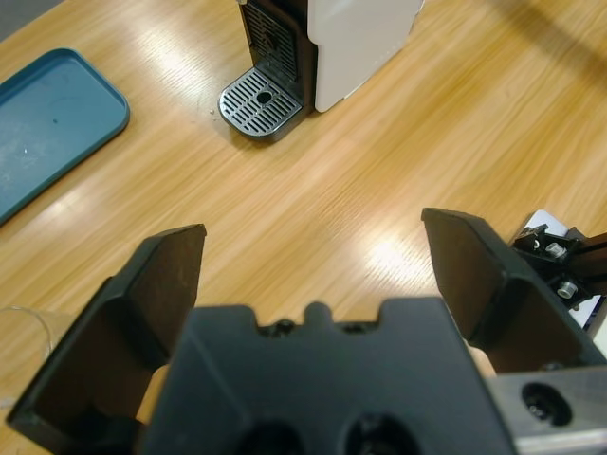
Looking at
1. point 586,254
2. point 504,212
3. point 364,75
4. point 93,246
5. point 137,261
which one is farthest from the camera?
point 364,75

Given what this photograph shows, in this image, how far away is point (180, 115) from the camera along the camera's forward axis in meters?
0.35

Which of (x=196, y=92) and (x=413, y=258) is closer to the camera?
(x=413, y=258)

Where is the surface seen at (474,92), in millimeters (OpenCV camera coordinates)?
(226, -211, 385)

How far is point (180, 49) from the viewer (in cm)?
37.9

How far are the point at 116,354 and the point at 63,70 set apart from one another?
47.4 centimetres

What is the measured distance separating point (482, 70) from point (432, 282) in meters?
0.32

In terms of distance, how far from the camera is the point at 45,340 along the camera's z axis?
10.99 inches

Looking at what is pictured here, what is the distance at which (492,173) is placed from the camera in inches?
13.88

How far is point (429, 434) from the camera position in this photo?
39 millimetres

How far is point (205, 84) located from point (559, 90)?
0.50m

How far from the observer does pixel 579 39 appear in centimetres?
42.7

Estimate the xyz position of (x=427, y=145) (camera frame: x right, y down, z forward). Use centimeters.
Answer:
(15.0, -12.8, 36.0)

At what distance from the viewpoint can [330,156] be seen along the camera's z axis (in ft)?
1.15

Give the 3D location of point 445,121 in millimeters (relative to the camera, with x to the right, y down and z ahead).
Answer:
(178, -163, 370)

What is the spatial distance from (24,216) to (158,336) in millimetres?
364

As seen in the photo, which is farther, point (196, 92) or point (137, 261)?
point (196, 92)

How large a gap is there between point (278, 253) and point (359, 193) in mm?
121

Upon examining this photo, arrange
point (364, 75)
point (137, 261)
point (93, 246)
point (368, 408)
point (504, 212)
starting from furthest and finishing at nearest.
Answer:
point (364, 75), point (504, 212), point (93, 246), point (137, 261), point (368, 408)

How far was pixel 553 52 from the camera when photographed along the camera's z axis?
0.41m

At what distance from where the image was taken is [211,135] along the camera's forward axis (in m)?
0.35

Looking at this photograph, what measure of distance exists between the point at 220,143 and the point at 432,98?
0.29 metres

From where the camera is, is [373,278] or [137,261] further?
[373,278]
